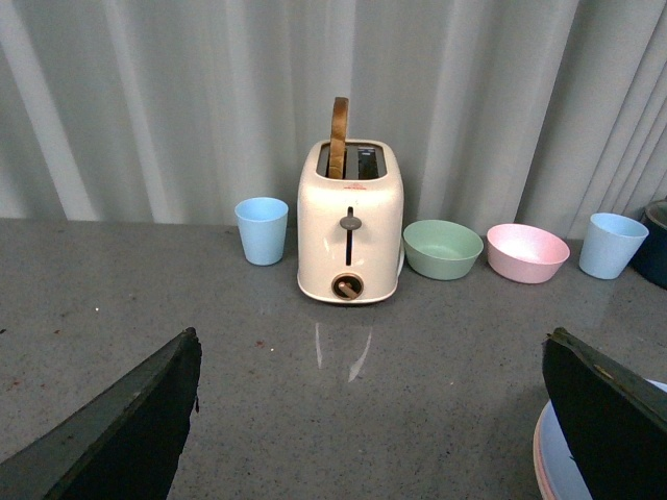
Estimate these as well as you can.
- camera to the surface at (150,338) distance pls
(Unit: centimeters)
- It's 49.5cm away.
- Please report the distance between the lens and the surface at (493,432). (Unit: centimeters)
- It's 40.0cm away.
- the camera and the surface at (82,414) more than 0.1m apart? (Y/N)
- N
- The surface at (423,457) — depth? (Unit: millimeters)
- I'd say 376mm.
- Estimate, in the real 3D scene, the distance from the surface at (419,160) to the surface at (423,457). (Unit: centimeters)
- Estimated: 45.2cm.
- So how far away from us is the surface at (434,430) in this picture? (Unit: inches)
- Close to 15.8in.
